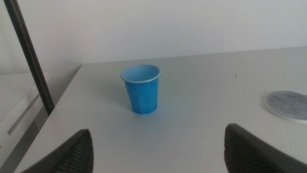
Input: Do we move right or left to line up with the dark vertical bar @ (28, 52)?
[a] left [b] right
Output: a
